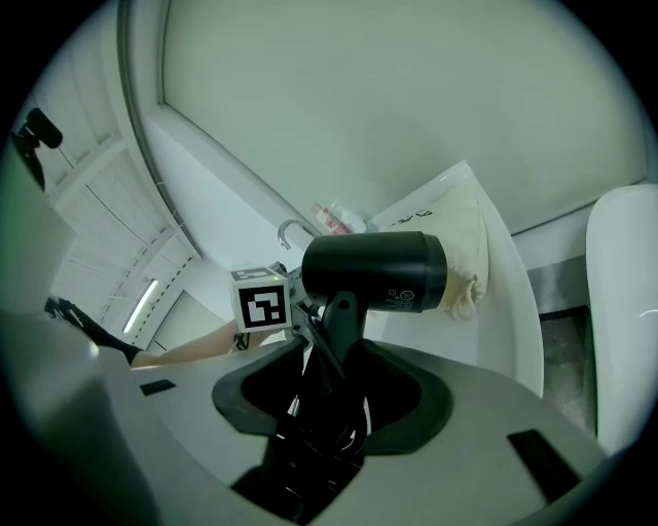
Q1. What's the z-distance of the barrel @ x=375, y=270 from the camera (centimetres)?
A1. around 10.7 cm

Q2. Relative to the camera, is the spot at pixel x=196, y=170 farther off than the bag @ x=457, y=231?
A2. yep

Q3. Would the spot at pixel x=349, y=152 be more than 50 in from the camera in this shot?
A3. nope

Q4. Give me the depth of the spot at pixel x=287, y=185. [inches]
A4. around 30.0 in

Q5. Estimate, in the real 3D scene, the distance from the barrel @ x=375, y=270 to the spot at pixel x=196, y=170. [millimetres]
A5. around 1224 mm

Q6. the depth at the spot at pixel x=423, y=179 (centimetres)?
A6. around 45.1 cm

